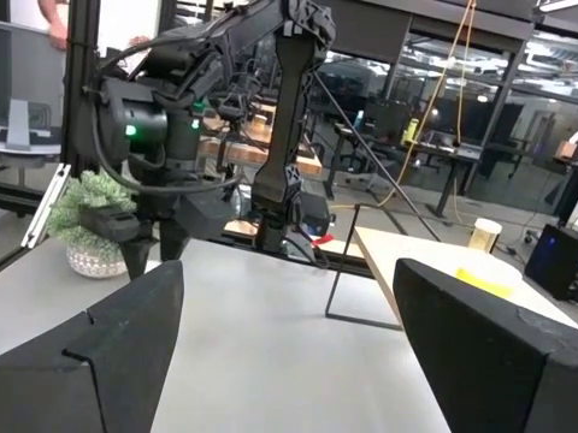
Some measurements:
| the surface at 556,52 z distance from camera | 4.22 metres |
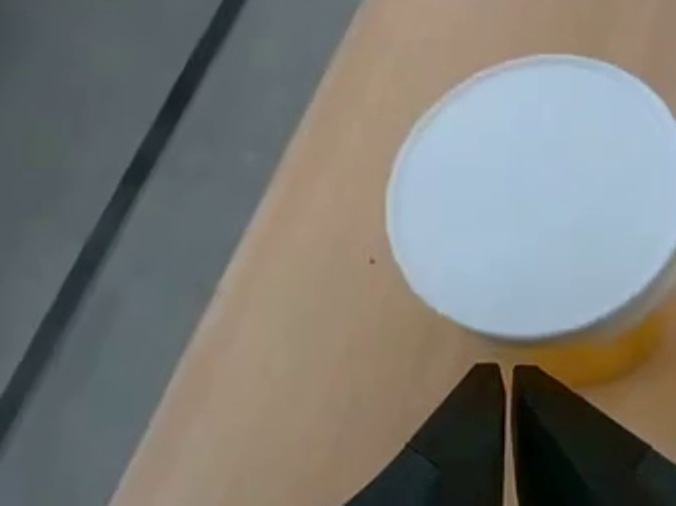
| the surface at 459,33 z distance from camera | 0.19 metres |
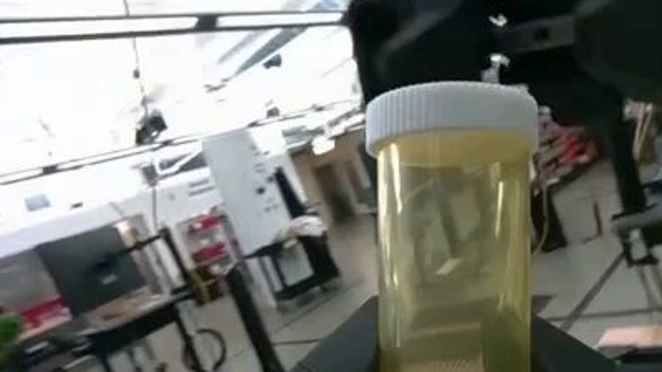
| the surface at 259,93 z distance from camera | 5.21 metres |
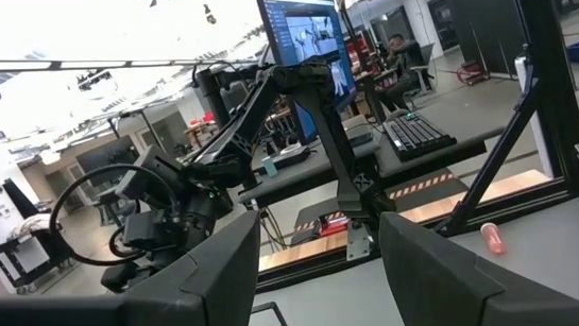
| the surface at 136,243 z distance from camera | 0.39 metres |
